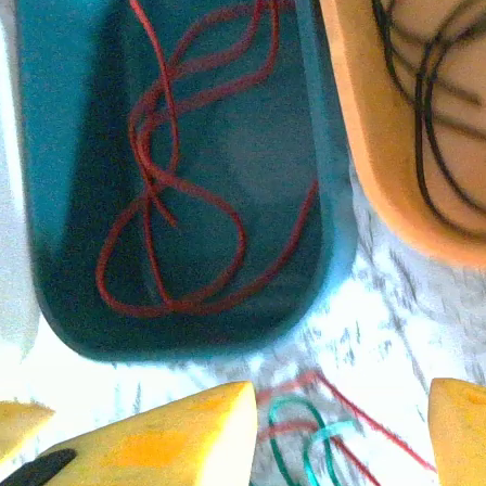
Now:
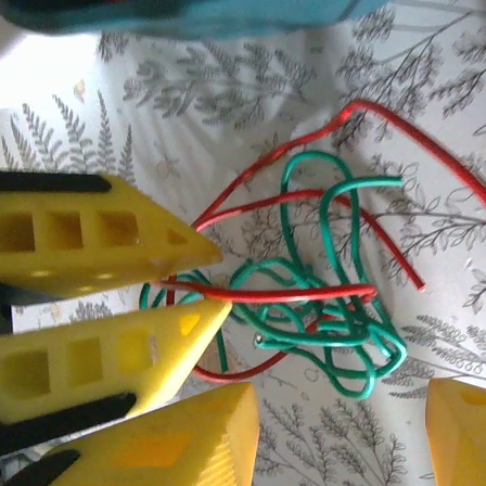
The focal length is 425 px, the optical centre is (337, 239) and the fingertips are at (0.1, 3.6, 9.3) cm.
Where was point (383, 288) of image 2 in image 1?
out of view
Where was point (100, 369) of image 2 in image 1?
out of view
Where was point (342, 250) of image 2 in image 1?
[321, 467]
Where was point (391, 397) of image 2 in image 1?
out of view
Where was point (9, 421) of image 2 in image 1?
out of view
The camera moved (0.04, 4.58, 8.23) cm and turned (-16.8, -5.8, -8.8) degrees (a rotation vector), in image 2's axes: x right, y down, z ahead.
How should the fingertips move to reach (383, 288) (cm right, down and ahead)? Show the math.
Same point in image 1: out of view, so can't triangulate
Depth: about 16.0 cm
Right of the camera = (x - centre x) * depth / focal length = (383 - 337) * 16.0 / 425 = 1.7 cm
Down from the camera = (y - centre y) * depth / focal length = (288 - 239) * 16.0 / 425 = 1.8 cm
Offset = (right, down, depth) - fingertips = (1.7, 1.8, 16.0) - (0.1, 3.6, 9.3) = (1.6, -1.8, 6.7) cm
Would closing now pinch that exact spot? no
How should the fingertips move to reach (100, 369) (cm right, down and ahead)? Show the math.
Same point in image 1: out of view, so can't triangulate
Depth: about 10.2 cm
Right of the camera = (x - centre x) * depth / focal length = (100 - 337) * 10.2 / 425 = -5.7 cm
Down from the camera = (y - centre y) * depth / focal length = (369 - 239) * 10.2 / 425 = 3.1 cm
Offset = (right, down, depth) - fingertips = (-5.7, 3.1, 10.2) - (0.1, 3.6, 9.3) = (-5.8, -0.5, 0.9) cm
Would closing now pinch that exact spot? no
